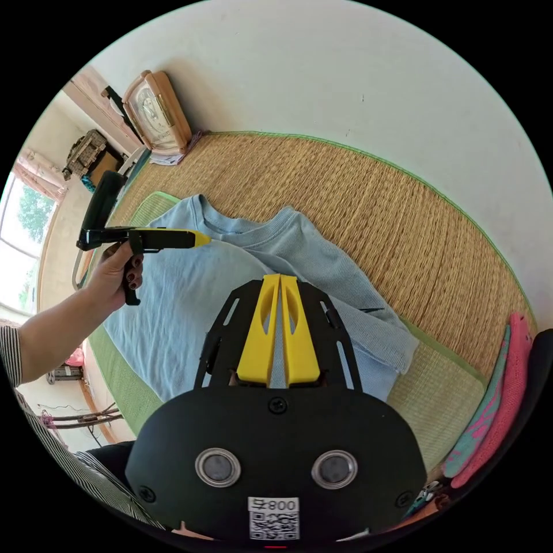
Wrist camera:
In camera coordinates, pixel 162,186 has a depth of 394 mm.
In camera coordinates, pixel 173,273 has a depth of 288 mm.
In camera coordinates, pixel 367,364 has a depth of 181 mm.
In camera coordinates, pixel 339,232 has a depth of 243 mm.
